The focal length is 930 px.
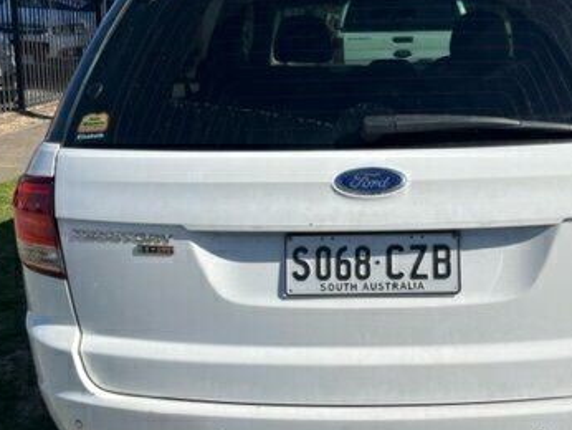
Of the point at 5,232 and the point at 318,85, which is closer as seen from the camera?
the point at 318,85

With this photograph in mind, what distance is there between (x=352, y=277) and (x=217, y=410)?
1.67 ft

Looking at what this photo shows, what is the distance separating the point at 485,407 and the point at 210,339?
29.3 inches

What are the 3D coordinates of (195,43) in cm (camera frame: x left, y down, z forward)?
(26, -49, 270)

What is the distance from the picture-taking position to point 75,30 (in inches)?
646

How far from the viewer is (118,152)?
2515 mm

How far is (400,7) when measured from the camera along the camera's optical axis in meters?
2.71

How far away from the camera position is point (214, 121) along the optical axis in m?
2.53

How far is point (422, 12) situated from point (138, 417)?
1.41 m

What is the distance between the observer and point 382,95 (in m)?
2.50

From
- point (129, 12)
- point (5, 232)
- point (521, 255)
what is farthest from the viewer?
point (5, 232)

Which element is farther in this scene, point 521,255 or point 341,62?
point 341,62

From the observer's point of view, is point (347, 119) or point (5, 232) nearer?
point (347, 119)

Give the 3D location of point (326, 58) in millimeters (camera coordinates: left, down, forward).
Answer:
(-124, -472, 2800)

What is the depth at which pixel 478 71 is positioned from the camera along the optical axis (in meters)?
2.55

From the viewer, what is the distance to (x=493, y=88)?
2.50 metres

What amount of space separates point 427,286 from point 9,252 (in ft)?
14.8

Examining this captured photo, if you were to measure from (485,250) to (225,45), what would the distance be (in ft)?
3.17

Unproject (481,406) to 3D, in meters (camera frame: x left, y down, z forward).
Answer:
(-0.51, 0.50, 2.40)

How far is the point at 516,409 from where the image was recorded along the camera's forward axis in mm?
2379

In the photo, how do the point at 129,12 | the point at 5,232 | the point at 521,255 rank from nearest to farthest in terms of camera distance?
the point at 521,255
the point at 129,12
the point at 5,232

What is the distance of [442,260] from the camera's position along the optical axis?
236 centimetres

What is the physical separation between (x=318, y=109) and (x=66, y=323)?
2.96ft
